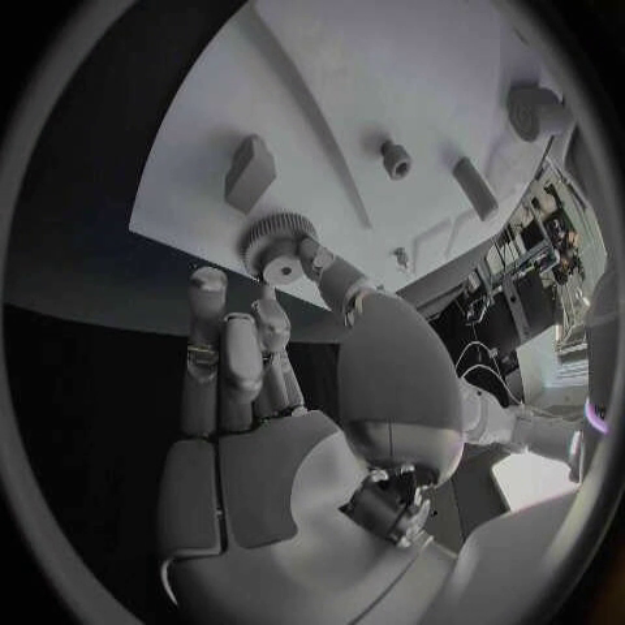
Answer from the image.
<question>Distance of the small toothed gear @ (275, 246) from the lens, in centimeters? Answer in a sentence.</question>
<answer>In this image, the depth of the small toothed gear @ (275, 246) is roughly 11.4 cm.</answer>
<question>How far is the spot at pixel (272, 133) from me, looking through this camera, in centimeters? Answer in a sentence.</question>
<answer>Measured from the camera, the spot at pixel (272, 133) is 6.6 cm away.</answer>
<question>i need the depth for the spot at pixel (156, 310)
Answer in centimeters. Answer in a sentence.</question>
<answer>Along the camera's viewing axis, the spot at pixel (156, 310) is 16.2 cm out.</answer>
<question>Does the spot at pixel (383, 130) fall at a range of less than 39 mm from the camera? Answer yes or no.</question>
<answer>no</answer>
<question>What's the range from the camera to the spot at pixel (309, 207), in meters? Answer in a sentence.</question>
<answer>From the lens, the spot at pixel (309, 207) is about 0.114 m away.</answer>
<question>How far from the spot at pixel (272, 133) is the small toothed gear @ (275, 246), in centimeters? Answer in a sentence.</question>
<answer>Between the small toothed gear @ (275, 246) and the spot at pixel (272, 133), the distance is 5.8 cm.</answer>
